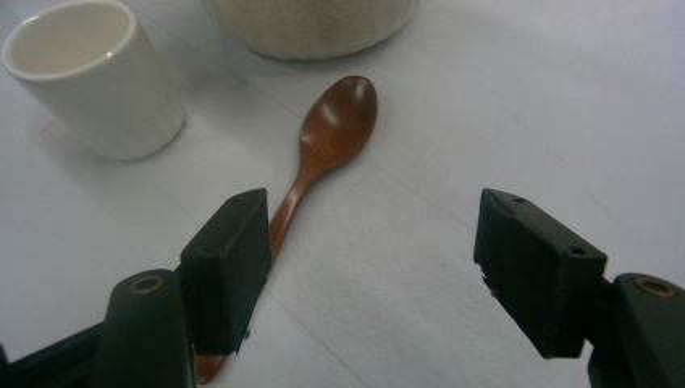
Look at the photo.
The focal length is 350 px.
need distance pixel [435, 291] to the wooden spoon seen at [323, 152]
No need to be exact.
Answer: Straight line: 10 cm.
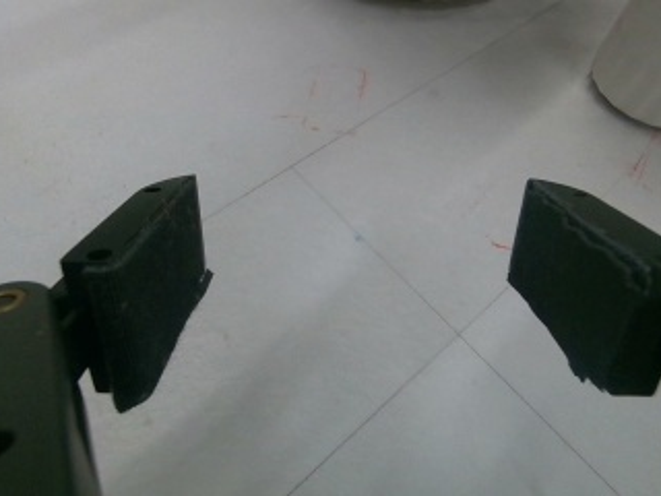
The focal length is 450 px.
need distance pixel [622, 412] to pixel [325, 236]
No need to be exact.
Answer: Straight line: 11 cm.
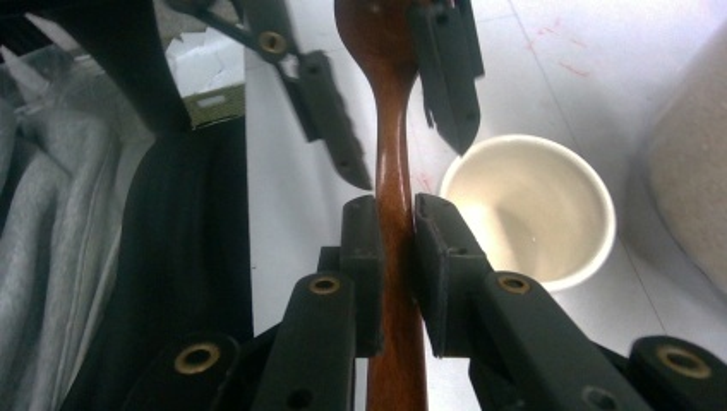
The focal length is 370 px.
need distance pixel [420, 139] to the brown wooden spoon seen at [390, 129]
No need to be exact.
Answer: Straight line: 14 cm.
